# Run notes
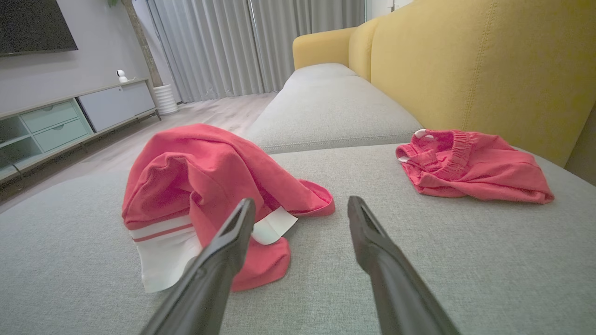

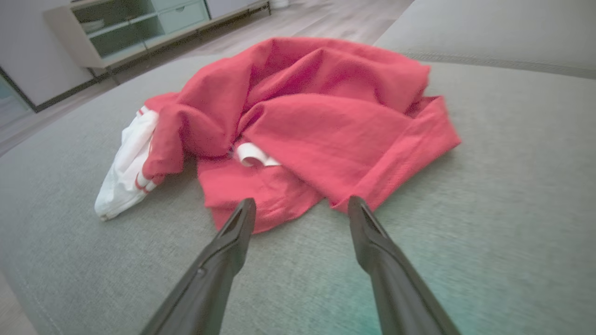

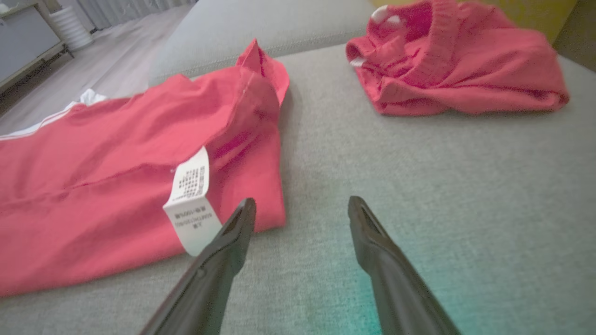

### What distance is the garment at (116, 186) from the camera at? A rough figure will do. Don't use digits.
seventeen centimetres

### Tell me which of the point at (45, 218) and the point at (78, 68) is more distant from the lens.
the point at (78, 68)

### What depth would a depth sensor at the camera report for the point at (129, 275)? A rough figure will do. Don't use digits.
thirteen centimetres

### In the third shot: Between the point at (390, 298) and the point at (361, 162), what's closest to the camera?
the point at (390, 298)

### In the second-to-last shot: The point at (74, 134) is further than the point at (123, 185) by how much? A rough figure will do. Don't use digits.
thirteen centimetres

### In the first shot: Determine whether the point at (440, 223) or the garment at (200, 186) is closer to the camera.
the garment at (200, 186)

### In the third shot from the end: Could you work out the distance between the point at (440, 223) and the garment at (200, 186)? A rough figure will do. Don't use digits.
twenty-four centimetres

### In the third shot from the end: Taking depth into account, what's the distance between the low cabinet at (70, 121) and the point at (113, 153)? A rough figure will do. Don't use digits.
thirty-eight centimetres

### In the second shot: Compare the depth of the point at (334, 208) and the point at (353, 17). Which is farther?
the point at (353, 17)

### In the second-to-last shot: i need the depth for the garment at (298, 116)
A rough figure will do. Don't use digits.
sixteen centimetres

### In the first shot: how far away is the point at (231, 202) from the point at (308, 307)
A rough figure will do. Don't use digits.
eleven centimetres

